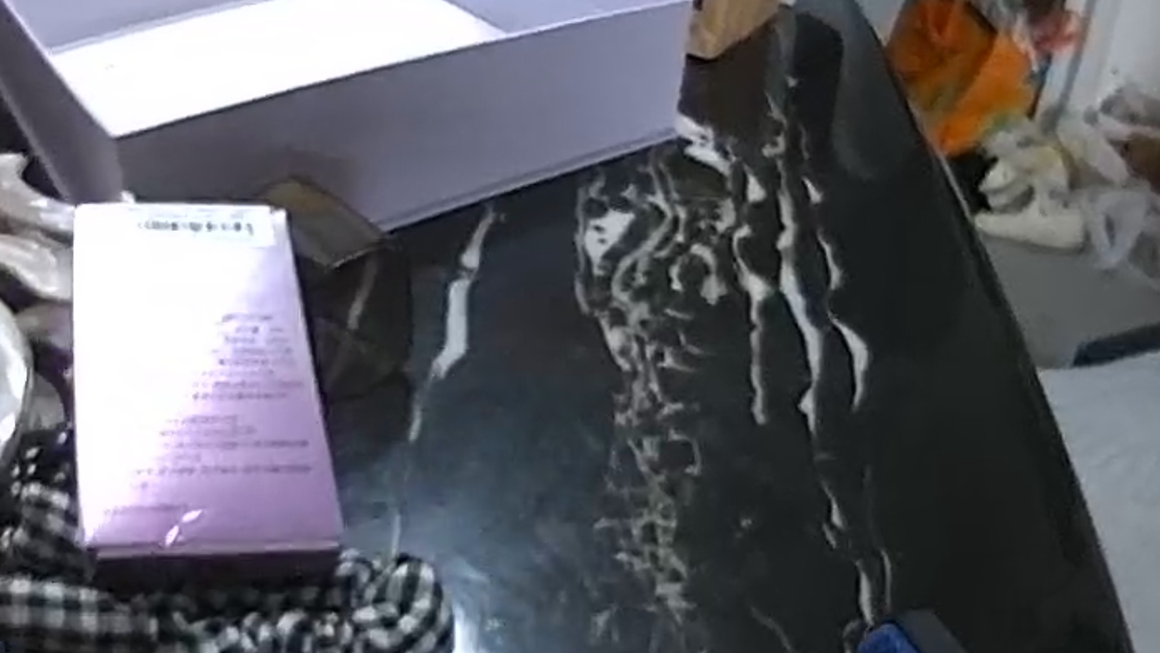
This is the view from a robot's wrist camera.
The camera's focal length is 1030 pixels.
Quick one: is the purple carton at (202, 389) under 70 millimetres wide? Yep.
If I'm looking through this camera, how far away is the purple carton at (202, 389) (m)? Its depth is about 0.202 metres.
